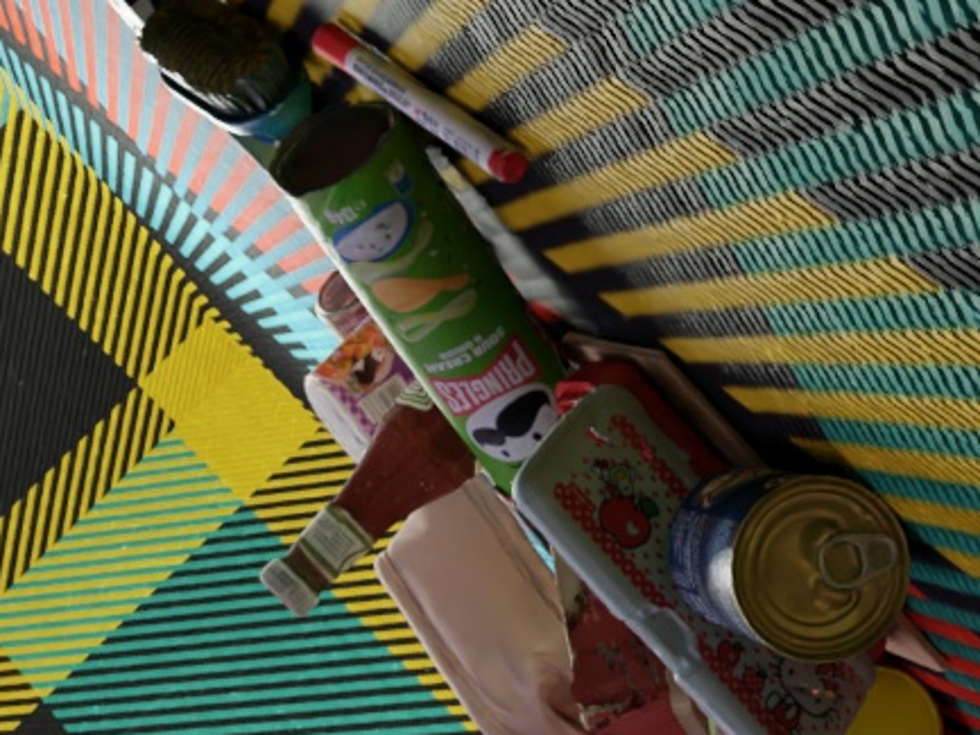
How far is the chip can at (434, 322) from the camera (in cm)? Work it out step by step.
Opposite edges: (315, 111), (544, 438)
Real size across the view ≈ 20.0 cm
Apparent size = sqrt((544 - 315)^2 + (438 - 111)^2) = 399 px
Focal length ≈ 2080 px
Depth = focal length * real size / apparent size = 2080 * 20.0 / 399 = 104.3 cm
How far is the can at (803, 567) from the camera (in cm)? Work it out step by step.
Opposite edges: (668, 562), (909, 562)
Real size across the view ≈ 10.3 cm
Apparent size = 909 - 668 = 241 px
Depth = focal length * real size / apparent size = 2080 * 10.3 / 241 = 88.9 cm
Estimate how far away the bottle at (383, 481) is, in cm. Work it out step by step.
Opposite edges: (444, 408), (298, 615)
Real size across the view ≈ 13.8 cm
Apparent size = sqrt((444 - 298)^2 + (615 - 408)^2) = 253 px
Depth = focal length * real size / apparent size = 2080 * 13.8 / 253 = 113.5 cm
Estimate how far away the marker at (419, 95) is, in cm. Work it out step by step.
Opposite edges: (315, 31), (525, 175)
Real size across the view ≈ 11.1 cm
Apparent size = sqrt((525 - 315)^2 + (175 - 31)^2) = 255 px
Depth = focal length * real size / apparent size = 2080 * 11.1 / 255 = 90.5 cm
